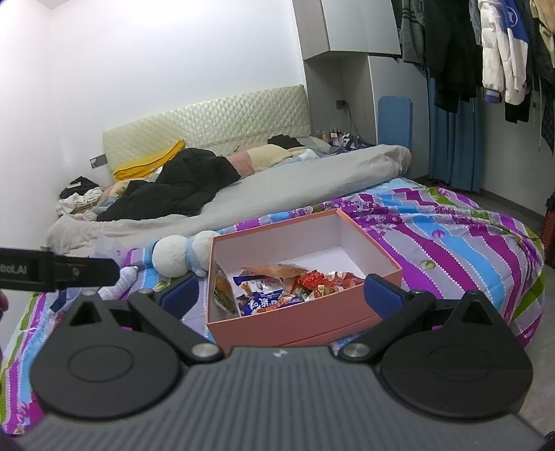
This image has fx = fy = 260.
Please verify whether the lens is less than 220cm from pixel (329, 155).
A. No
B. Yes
B.

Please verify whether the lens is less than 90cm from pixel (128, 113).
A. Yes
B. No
B.

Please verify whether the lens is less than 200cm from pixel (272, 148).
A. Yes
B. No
A.

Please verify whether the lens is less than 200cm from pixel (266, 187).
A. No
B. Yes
B.

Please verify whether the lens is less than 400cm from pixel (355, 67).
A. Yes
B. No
A.

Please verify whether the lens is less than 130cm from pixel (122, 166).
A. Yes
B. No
B.

